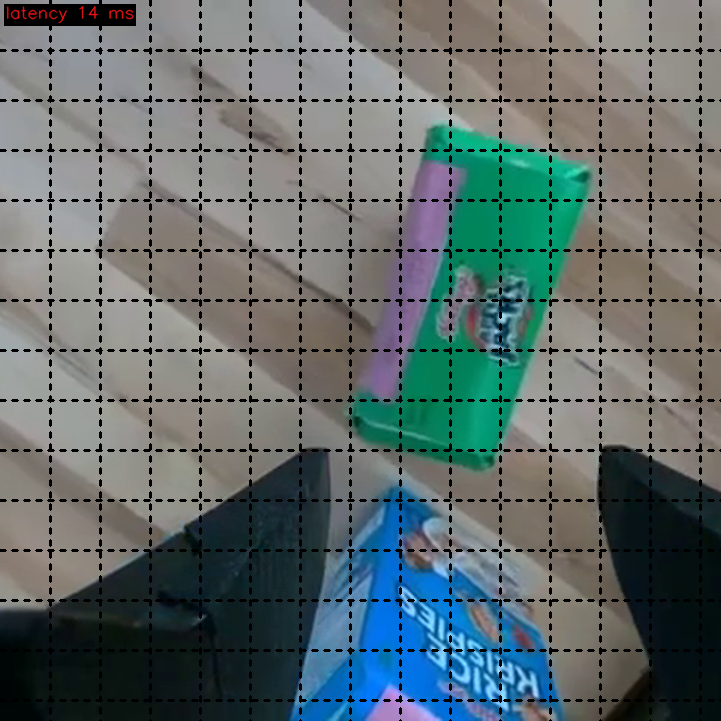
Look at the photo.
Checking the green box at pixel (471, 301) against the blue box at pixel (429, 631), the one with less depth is the green box.
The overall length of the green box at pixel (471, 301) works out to 73mm.
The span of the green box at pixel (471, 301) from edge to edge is 36mm.
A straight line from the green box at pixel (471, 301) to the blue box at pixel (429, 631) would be 111mm long.
